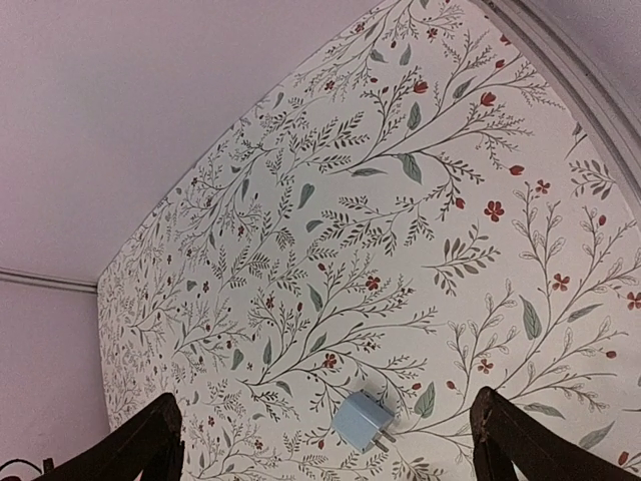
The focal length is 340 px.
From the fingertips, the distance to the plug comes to 0.20 meters.
